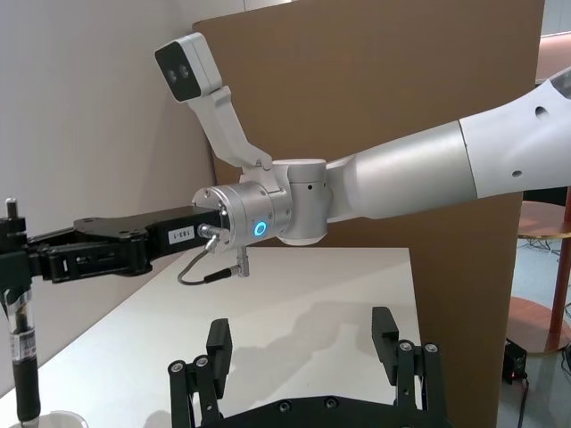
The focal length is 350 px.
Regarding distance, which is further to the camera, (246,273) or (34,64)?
(34,64)

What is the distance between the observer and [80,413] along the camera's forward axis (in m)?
0.400

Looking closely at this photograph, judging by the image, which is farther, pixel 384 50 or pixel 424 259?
pixel 424 259

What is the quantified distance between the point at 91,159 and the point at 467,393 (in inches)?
38.35

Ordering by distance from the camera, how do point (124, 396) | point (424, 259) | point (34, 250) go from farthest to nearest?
point (424, 259)
point (124, 396)
point (34, 250)

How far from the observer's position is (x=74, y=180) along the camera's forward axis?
54.7cm

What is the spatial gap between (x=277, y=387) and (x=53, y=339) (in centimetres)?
34.8

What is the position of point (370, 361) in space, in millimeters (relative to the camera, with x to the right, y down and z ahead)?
(103, 189, 432)

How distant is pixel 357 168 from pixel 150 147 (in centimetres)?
50.4

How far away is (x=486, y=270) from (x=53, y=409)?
77.9 cm

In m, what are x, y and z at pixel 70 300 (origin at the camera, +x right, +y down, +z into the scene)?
(-0.334, 0.143, 0.538)

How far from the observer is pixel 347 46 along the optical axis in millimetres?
694

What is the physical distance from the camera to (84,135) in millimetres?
563

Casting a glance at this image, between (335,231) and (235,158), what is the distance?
557 millimetres

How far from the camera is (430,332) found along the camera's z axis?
2.726 feet

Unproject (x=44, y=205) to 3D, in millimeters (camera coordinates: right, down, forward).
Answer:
(-349, -5, 500)

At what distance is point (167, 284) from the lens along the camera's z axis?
2.271ft

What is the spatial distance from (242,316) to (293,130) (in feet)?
1.412

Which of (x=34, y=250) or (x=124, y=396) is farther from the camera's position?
(x=124, y=396)

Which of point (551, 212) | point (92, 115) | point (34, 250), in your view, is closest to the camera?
point (34, 250)

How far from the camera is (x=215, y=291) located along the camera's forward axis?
2.134ft

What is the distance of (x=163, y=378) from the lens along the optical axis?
17.44 inches

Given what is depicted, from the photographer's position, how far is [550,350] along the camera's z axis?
1221mm
